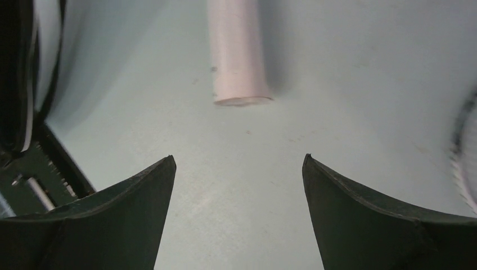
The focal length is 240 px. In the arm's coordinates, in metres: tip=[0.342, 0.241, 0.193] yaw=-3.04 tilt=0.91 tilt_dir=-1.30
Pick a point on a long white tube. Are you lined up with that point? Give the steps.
Long white tube: pixel (241, 87)
Going straight down, the gripper lands at: (266, 148)
Offset right in the image ≈ -0.022 m
Offset up in the image ≈ 0.069 m
Image right, in the arm's axes = (cos(yaw), sin(yaw)) = (cos(-3.04), sin(-3.04)) = (-0.995, -0.101)
Image up, in the arm's axes = (-sin(yaw), cos(yaw)) = (0.101, -0.995)
Move = offset right · image right + offset up · image up = -0.022 · (-0.995, -0.101) + 0.069 · (0.101, -0.995) = (0.029, -0.066) m
Goal = tip + move = (0.342, 0.241) + (0.029, -0.066) = (0.371, 0.175) m
Length of the move = √(0.029² + (-0.066)²) = 0.072 m
Lined up (within 0.02 m)? 0.072 ≥ 0.02, so no
